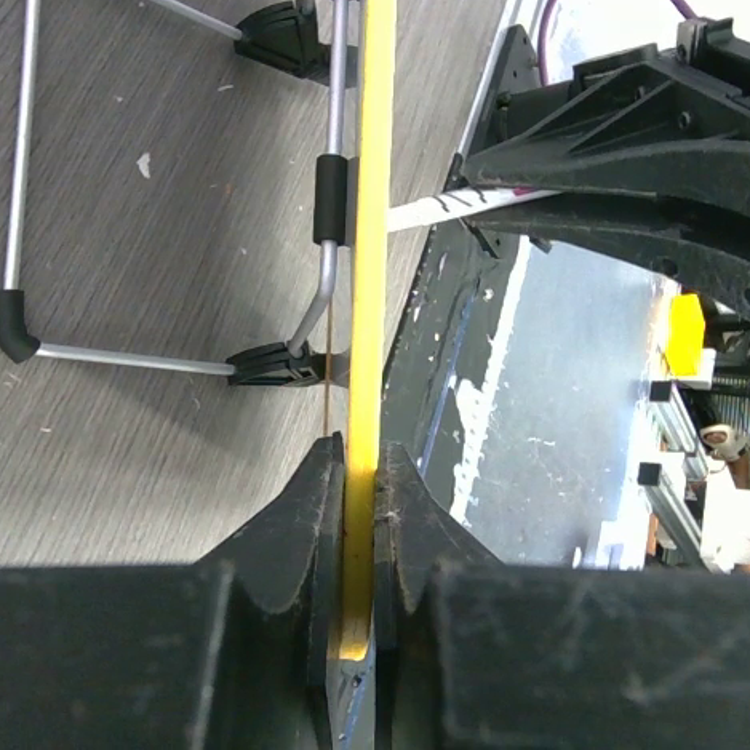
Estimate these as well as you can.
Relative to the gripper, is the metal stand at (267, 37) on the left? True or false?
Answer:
true
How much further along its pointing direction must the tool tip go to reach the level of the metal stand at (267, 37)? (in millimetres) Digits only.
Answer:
245
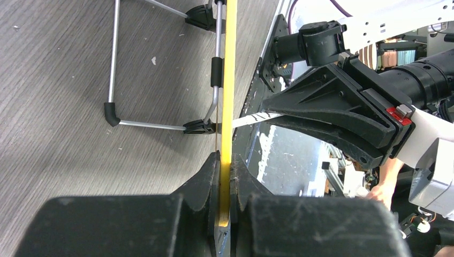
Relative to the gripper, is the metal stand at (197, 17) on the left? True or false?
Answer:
true
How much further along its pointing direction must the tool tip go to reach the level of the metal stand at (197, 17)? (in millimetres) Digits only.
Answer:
246
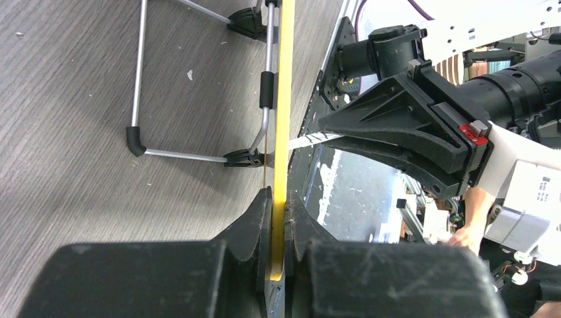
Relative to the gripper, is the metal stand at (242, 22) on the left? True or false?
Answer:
true
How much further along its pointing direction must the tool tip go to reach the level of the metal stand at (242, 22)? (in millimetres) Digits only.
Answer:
245
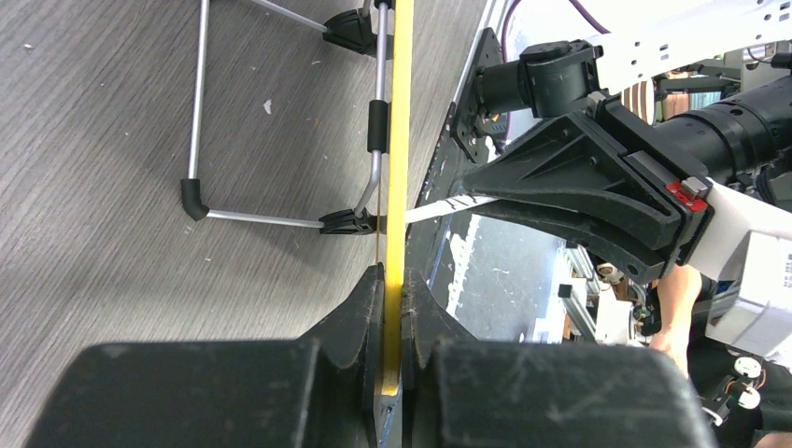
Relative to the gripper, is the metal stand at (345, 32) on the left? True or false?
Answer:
true
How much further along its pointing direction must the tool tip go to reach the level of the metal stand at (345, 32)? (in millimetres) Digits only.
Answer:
246
